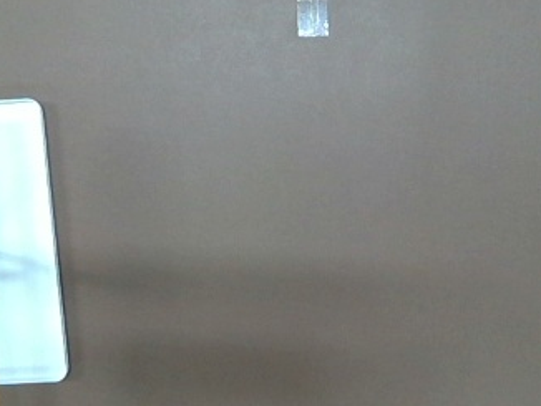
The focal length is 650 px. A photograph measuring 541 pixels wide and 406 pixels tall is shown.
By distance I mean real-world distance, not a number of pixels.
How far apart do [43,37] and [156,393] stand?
31.5 centimetres

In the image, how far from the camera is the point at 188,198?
20.99 inches

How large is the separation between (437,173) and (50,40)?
33.5 centimetres

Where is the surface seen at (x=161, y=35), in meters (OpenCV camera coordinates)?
(-0.089, -0.136, 0.520)

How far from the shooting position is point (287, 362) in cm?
54.9

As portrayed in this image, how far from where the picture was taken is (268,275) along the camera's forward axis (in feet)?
1.778

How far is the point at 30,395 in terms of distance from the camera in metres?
0.544

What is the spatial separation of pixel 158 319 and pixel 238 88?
0.205 m

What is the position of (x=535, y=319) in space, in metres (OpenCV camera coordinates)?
(0.221, 0.098, 0.554)

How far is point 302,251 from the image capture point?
1.775 ft

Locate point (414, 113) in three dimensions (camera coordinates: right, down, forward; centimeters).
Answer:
(11.6, -7.3, 53.4)

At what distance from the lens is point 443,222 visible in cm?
54.3

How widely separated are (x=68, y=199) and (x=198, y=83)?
145 millimetres

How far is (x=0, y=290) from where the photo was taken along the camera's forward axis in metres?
0.530

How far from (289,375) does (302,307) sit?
6.1cm

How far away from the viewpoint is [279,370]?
0.550 m

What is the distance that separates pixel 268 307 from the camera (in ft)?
1.786

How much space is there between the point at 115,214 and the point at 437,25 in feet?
0.998
